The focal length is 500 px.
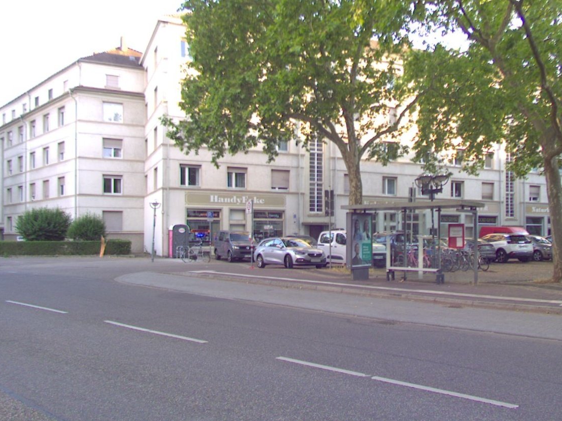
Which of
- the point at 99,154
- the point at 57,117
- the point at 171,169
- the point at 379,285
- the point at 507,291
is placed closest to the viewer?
the point at 507,291

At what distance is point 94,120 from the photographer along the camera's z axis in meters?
43.3

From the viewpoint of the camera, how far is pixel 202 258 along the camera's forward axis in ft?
102

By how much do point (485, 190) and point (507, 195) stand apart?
10.3 ft

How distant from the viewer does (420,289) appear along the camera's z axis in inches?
561

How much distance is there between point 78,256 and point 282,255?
743 inches

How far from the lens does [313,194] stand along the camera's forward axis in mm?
41070

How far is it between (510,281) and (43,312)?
13929mm

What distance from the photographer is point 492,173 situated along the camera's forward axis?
48288 millimetres

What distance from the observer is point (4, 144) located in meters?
59.6

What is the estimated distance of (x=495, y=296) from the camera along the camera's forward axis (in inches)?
491

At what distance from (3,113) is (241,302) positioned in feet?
186

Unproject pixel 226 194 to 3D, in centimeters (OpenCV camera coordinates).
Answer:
(-400, -115, 3787)

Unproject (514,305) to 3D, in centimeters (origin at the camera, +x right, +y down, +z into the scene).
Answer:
(541, 214, 1137)

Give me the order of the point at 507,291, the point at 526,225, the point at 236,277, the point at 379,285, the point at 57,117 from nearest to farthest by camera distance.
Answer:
the point at 507,291, the point at 379,285, the point at 236,277, the point at 57,117, the point at 526,225

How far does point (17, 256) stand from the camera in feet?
121

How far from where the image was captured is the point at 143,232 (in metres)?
44.1

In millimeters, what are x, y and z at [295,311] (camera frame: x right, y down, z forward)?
(332, 2239, 11351)

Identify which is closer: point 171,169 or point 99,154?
point 171,169

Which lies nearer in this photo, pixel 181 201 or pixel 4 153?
pixel 181 201

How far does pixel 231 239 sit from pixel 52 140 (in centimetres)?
2335

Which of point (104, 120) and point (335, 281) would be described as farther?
point (104, 120)

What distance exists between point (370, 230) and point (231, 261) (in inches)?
608
